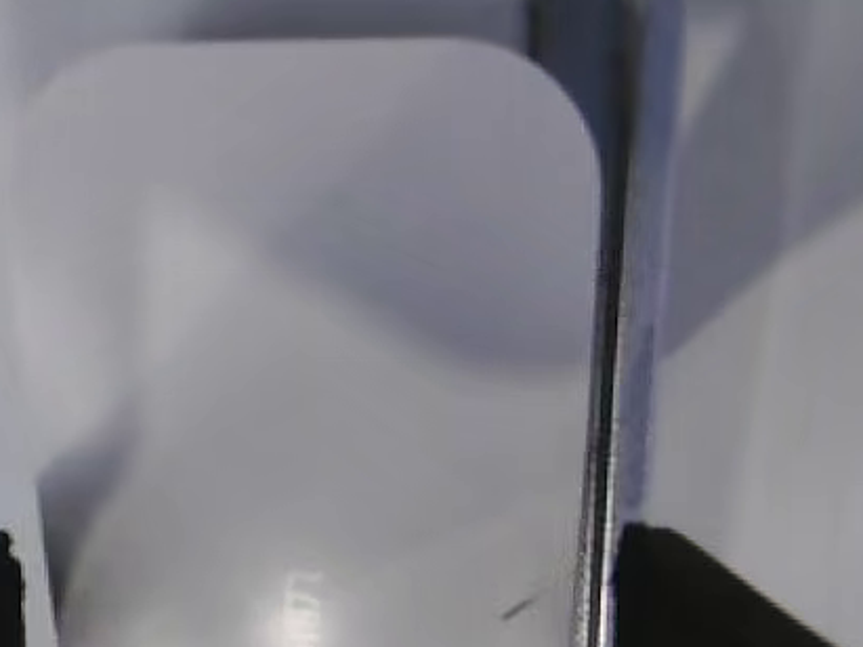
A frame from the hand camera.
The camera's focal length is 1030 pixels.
- Going 10 millimeters along the direction the fingers point: short of the large white dry-erase blackboard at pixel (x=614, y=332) still?
- yes
- offset fingertips→the white glossy plastic eraser, gripper frame, all three axes
- left: 0 millimeters; up: 17 millimeters; back: 3 millimeters
- how much do i slide the jaws over and up or down so they're lined up on the large white dry-erase blackboard
- right: 39 millimeters; up: 24 millimeters
